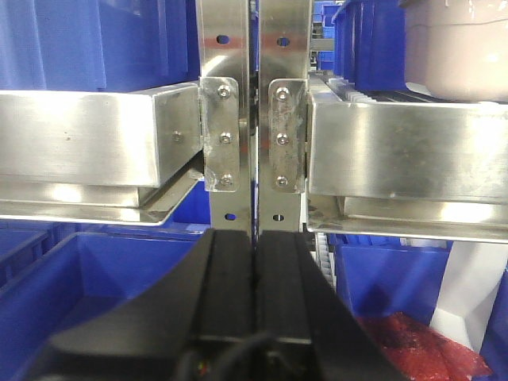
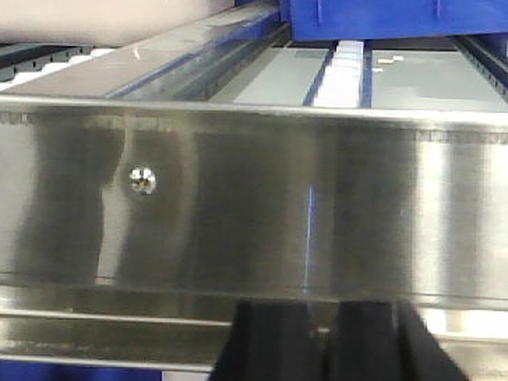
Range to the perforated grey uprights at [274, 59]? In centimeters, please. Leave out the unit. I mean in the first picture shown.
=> 36.0
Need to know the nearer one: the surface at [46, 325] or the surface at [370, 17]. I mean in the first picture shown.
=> surface at [370, 17]
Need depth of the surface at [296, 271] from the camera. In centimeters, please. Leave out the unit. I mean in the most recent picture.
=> 23.1
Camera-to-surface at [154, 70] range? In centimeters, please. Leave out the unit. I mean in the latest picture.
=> 28.2
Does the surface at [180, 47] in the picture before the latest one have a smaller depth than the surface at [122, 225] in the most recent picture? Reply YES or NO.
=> NO.
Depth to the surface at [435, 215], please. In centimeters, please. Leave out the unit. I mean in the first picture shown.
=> 31.1
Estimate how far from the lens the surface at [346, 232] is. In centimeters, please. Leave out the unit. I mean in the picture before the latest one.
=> 33.7
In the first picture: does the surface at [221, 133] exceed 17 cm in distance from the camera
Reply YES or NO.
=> YES.
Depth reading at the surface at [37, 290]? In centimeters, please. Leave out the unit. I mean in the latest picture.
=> 25.2
